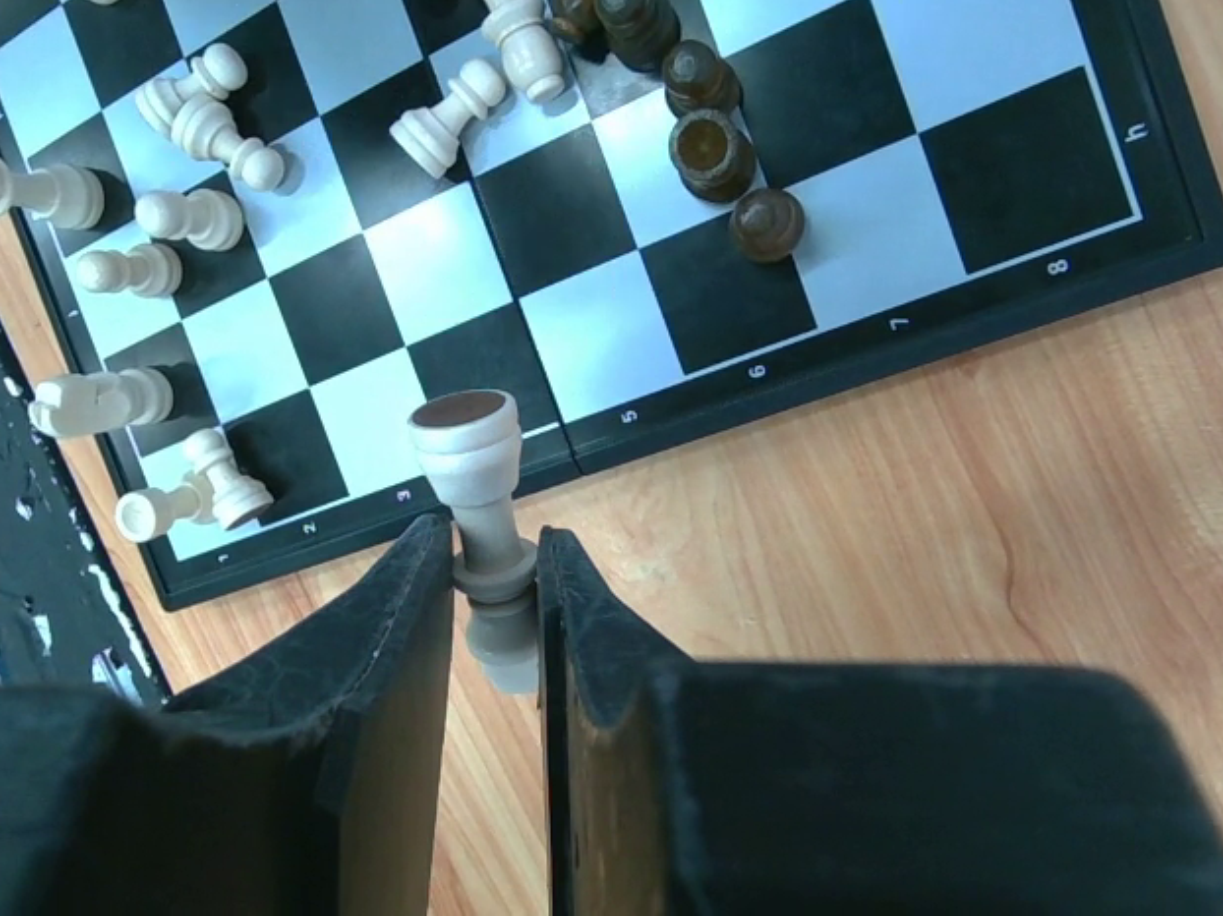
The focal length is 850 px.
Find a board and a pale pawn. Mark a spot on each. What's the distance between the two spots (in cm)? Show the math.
Board: pixel (968, 118), depth ≈ 17.3 cm
Pale pawn: pixel (429, 128), depth ≈ 19.5 cm
Difference in the image plane ≈ 11.4 cm
Depth difference = 19.5 − 17.3 = 2.2 cm
Straight-line distance = √(difference in the image plane² + depth difference²) = √(11.4² + 2.2²) = 11.6 cm
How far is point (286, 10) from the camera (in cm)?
21.5
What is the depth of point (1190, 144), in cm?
16.2
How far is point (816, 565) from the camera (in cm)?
21.2
